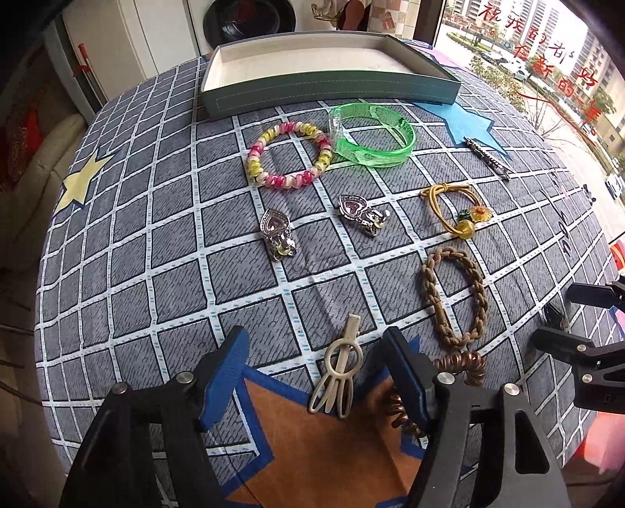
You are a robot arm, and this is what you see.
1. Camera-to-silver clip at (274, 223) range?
About 14.1 cm
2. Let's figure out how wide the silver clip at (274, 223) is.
About 1.6 cm
